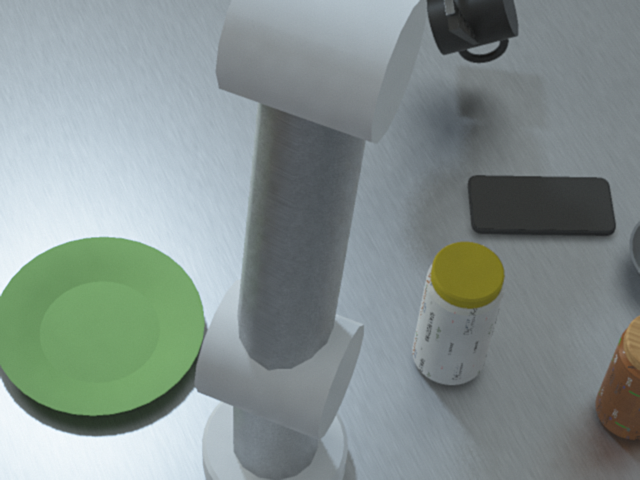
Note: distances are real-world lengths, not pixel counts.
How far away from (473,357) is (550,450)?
0.114 meters

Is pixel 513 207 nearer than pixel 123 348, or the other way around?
pixel 123 348

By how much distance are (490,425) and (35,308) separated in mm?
451

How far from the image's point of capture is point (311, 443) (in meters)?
1.324

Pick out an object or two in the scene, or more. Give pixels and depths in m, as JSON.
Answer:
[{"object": "plate", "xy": [99, 325], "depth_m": 1.468}, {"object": "mug", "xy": [481, 22], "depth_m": 1.575}]

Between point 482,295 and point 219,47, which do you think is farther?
point 482,295

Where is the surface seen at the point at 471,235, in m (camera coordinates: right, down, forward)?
(0.156, -0.005, 1.559)

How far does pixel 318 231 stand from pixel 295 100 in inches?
5.41

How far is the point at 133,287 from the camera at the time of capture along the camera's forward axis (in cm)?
149.4

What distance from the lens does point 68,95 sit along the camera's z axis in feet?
5.374

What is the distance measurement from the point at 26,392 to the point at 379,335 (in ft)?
1.123

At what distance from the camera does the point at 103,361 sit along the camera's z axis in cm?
144.5

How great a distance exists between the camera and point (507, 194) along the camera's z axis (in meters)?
1.581

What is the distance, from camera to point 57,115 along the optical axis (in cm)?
162.1

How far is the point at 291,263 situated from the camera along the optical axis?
1.107 metres

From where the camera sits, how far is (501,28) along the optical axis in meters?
1.577

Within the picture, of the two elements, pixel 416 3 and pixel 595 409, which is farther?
pixel 595 409

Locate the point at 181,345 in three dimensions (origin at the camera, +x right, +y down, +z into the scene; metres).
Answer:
(-0.132, 0.101, 1.448)
